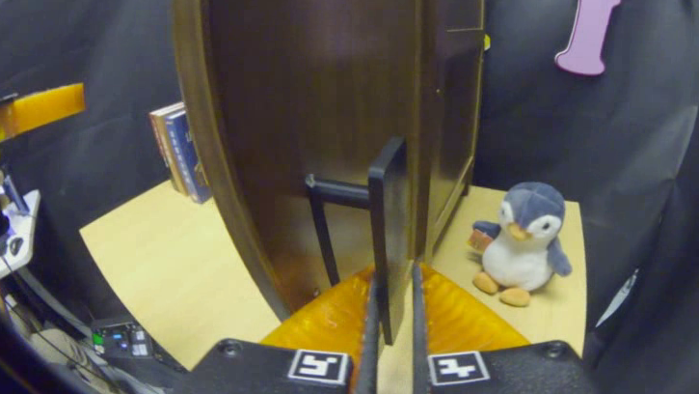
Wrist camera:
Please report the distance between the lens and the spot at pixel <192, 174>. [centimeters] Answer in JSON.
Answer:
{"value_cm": 76.2}
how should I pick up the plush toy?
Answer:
Grip it gently around the body, since it's soft and will squash.
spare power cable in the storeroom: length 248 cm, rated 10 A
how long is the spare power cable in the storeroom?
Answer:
248 cm
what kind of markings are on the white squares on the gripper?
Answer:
black-and-white fiducial-style patterns
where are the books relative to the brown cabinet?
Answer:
to its left, on the wooden surface
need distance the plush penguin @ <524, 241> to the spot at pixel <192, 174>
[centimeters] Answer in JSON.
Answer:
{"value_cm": 78.7}
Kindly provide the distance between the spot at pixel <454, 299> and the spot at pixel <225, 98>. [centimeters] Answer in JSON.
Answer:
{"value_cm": 12.2}
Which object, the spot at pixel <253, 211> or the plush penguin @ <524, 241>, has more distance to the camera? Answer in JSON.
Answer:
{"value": "plush penguin @ <524, 241>"}
